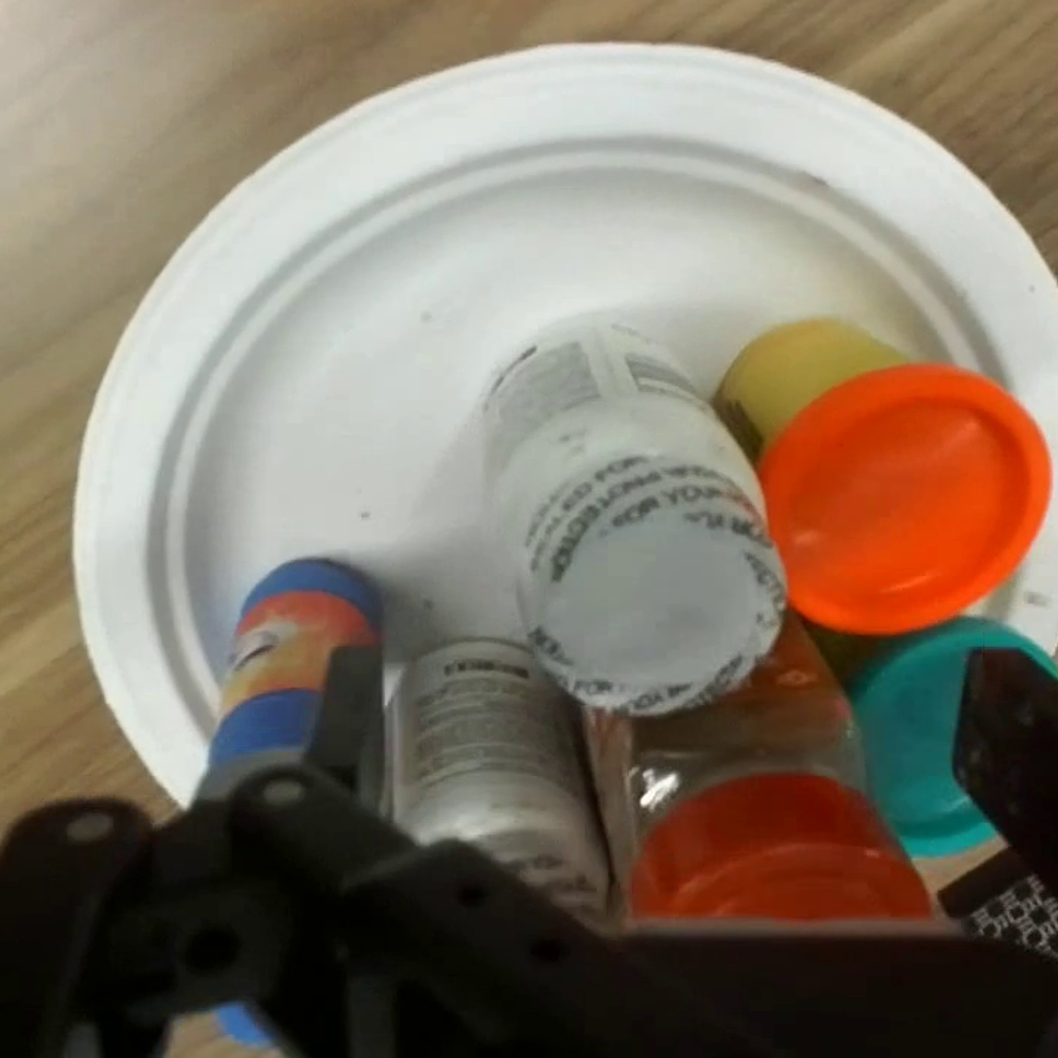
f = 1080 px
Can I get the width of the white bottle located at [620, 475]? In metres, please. 0.041 metres
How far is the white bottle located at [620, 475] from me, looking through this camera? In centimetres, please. 16.7 centimetres
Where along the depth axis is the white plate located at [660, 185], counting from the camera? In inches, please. 8.0 inches
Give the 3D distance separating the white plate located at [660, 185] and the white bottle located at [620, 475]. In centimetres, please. 6.9 centimetres
